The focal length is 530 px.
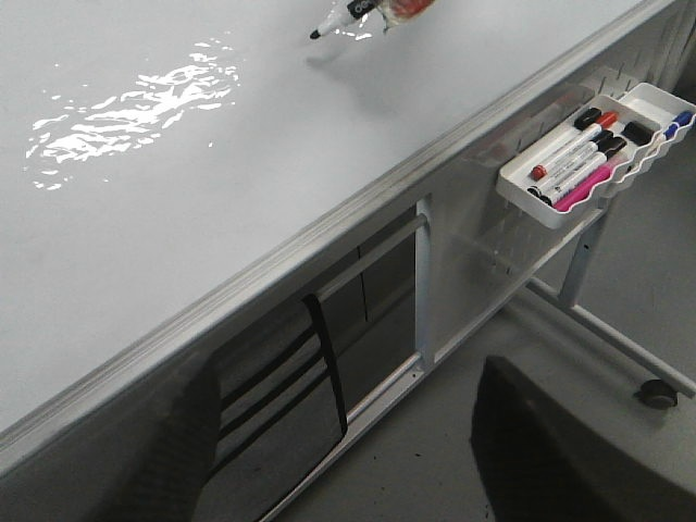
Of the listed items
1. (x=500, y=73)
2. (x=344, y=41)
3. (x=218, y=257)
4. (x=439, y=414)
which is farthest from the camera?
(x=439, y=414)

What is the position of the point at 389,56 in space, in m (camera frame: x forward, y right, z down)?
(0.366, 0.028, -0.125)

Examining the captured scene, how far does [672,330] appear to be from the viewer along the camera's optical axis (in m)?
1.192

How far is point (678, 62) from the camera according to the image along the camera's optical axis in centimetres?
73.5

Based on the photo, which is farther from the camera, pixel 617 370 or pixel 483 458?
pixel 617 370

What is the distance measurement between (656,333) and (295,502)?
33.29 inches

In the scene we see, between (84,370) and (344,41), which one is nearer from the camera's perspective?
(84,370)

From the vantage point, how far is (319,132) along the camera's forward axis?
0.345 meters

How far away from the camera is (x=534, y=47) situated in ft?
1.422

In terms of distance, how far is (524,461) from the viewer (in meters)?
0.090

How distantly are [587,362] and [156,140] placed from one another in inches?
43.44

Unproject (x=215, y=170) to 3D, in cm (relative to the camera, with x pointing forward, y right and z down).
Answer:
(31.5, -7.8, -4.1)

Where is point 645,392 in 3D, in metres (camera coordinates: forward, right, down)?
(1.081, 0.592, 0.304)

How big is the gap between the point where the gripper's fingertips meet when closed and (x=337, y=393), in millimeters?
458

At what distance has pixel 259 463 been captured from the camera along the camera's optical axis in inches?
20.51

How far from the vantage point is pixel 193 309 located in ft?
1.039

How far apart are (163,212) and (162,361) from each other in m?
0.085

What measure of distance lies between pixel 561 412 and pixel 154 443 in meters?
0.066

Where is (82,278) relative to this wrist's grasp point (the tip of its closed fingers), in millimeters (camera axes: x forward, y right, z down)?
(168, -139, -12)

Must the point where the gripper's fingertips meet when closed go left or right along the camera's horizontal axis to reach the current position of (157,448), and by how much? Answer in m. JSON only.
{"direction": "left", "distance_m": 0.028}

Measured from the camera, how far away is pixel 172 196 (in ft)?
0.997

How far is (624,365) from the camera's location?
1144 mm

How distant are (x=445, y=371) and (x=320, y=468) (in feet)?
1.902

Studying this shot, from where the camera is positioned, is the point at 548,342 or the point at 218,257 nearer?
the point at 218,257

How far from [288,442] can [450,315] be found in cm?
26.2

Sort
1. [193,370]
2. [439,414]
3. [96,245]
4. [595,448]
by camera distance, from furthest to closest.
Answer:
[439,414] > [96,245] > [193,370] > [595,448]

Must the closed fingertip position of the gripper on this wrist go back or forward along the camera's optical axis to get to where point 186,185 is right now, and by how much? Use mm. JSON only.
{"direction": "forward", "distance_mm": 191}
